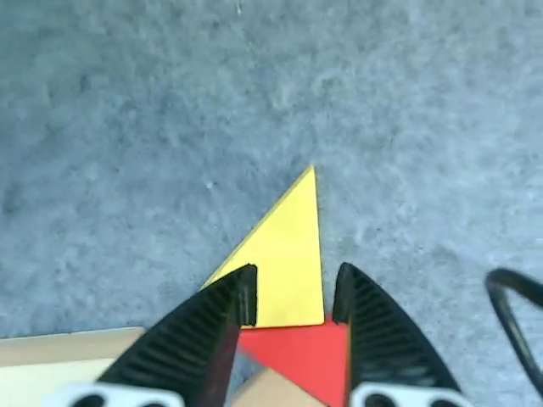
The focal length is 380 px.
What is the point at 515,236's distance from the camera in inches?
5.90

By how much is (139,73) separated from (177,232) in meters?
0.062

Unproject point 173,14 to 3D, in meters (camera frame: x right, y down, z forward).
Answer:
(-0.036, -0.063, 0.129)

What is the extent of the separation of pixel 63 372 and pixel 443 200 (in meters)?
0.188

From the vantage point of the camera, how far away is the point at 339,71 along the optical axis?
0.133 meters

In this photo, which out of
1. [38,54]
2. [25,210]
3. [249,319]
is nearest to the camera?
[249,319]

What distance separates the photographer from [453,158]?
14.1 cm

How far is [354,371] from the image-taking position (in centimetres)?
8.2

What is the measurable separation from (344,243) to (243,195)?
0.148ft

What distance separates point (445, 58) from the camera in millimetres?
130

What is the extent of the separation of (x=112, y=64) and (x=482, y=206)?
0.145m

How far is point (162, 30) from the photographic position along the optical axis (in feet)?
0.428

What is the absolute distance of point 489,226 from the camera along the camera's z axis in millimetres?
149

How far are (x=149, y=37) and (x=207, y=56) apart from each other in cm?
2.0

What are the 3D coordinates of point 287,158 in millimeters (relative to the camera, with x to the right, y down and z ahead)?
(2, -17, 144)

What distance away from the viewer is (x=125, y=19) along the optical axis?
5.11 inches

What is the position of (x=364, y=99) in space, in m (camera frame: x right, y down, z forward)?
(0.029, -0.037, 0.136)

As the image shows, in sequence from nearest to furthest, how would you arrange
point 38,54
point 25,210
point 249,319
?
1. point 249,319
2. point 38,54
3. point 25,210

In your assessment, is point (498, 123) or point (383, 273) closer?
point (498, 123)

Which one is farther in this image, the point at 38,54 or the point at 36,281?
the point at 36,281

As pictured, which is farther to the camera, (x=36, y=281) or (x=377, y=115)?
(x=36, y=281)

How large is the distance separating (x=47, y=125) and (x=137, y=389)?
112mm

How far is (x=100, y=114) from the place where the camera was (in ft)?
0.463
